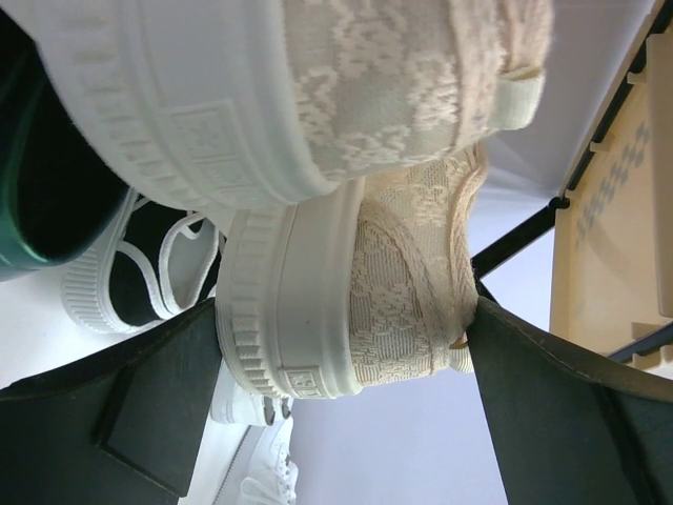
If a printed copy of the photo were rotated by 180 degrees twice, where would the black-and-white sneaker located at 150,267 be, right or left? left
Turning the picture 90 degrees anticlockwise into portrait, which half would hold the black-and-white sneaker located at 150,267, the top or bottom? bottom
